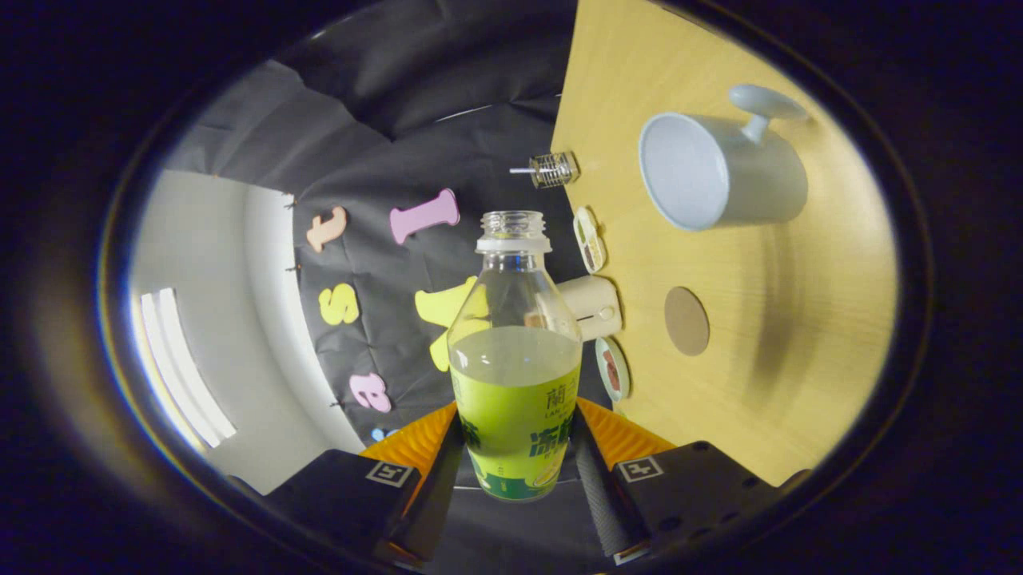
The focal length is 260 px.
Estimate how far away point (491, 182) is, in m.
0.799
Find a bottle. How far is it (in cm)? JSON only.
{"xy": [513, 334], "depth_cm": 9.4}
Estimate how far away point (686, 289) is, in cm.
26.1
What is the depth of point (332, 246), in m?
0.869
